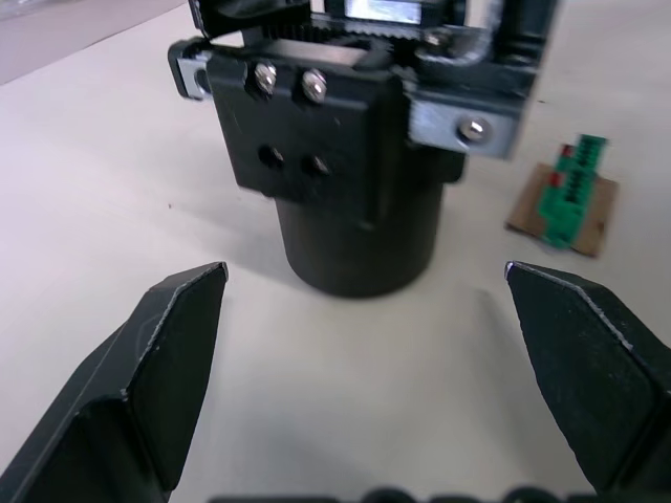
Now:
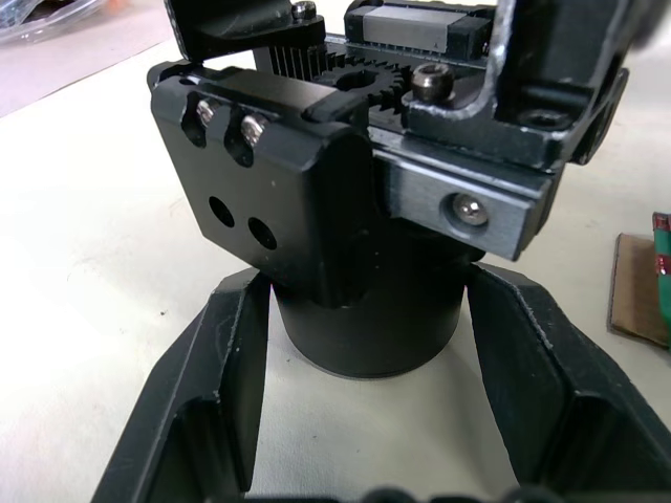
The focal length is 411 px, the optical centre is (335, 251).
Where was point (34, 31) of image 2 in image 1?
out of view
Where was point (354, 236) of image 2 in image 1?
moved
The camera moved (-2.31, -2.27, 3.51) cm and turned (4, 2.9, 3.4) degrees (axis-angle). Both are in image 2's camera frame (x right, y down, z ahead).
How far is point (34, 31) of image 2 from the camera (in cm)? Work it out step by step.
Same point in image 1: out of view, so can't triangulate
Depth ≈ 32.8 cm
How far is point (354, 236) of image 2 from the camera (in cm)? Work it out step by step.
Same point in image 1: it moved, so can't triangulate
Depth ≈ 6.4 cm
